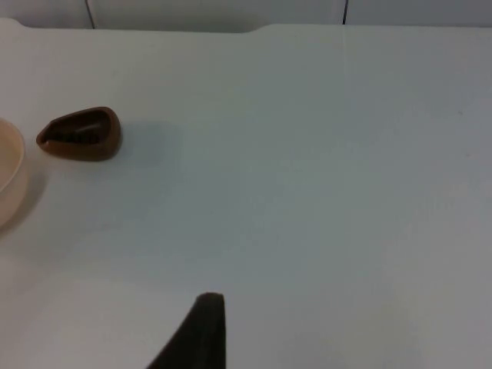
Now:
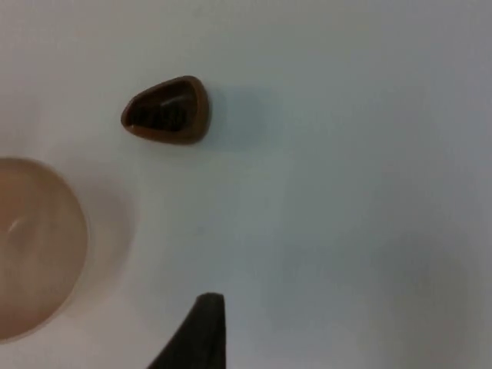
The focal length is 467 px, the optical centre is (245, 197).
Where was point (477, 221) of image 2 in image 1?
[339, 207]
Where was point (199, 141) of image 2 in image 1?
[109, 159]
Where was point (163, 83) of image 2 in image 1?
[80, 112]
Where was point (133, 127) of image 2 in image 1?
[48, 143]
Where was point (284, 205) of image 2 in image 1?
[185, 203]
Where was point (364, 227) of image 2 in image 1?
[253, 216]
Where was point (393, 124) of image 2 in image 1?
[273, 148]
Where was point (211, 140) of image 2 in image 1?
[121, 158]
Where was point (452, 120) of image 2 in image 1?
[315, 145]
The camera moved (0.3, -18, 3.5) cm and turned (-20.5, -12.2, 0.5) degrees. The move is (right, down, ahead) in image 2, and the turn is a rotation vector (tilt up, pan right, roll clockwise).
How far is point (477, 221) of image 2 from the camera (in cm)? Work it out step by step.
Same point in image 1: (339, 207)
Lens distortion: small
With the camera's turn undone = (339, 207) rotated by (20.5, 12.2, -0.5) degrees = (459, 26)
Shift in y = 26 − 221 = -195 px
Pixels from centre = 26 − 197 = -171 px
Depth = (focal length × move down − pixels from centre × move ahead) ÷ shift = (467 × (-18) − (-171) × 3.5) ÷ (-195) = (-8406 − (-598.5)) ÷ (-195) = -7807.5 ÷ (-195) = 40.0 cm
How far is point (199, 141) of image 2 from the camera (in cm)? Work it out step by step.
Same point in image 1: (109, 159)
Lens distortion: small
With the camera's turn undone = (109, 159) rotated by (20.5, 12.2, -0.5) degrees = (204, -17)
Shift in y = -17 − 141 = -158 px
Pixels from centre = -17 − 197 = -214 px
Depth = (focal length × move down − pixels from centre × move ahead) ÷ shift = (467 × (-18) − (-214) × 3.5) ÷ (-158) = (-8406 − (-749)) ÷ (-158) = -7657 ÷ (-158) = 48.5 cm
